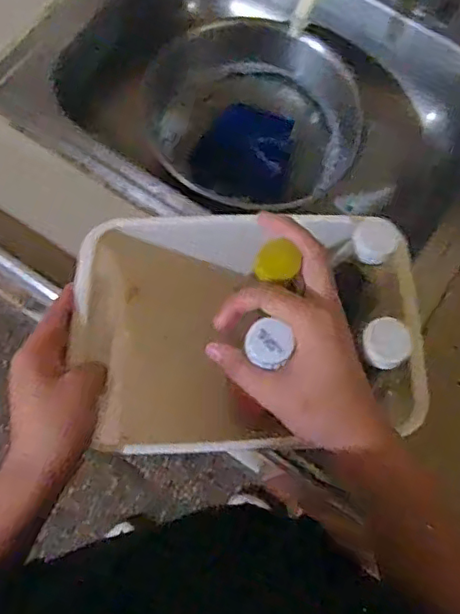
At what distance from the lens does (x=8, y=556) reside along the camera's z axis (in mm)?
402

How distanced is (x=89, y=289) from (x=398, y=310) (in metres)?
0.25

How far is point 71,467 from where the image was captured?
421mm

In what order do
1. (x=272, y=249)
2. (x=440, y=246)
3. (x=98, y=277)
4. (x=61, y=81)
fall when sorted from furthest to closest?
(x=61, y=81) → (x=440, y=246) → (x=98, y=277) → (x=272, y=249)

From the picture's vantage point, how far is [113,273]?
503mm

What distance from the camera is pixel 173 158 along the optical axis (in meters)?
0.79

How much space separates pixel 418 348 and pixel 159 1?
25.31 inches

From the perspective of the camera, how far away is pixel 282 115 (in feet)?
2.76

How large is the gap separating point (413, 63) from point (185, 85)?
12.74 inches

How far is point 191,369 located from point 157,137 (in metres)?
0.34

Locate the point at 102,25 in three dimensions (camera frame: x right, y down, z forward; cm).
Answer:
(-17.6, -39.0, 78.4)

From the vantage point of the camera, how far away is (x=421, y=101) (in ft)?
2.69

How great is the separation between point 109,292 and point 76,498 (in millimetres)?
164

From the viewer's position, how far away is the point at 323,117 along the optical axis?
0.84 metres

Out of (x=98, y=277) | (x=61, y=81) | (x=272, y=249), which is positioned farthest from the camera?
(x=61, y=81)

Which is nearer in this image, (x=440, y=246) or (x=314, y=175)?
(x=440, y=246)

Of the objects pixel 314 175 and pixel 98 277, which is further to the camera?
pixel 314 175

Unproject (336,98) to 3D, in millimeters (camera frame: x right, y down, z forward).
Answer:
(153, -301, 822)

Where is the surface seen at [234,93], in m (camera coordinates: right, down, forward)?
(0.007, -0.311, 0.830)

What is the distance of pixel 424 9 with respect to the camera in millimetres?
794

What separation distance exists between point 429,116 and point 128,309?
0.52 metres

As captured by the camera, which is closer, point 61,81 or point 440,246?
point 440,246

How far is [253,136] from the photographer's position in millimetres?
828
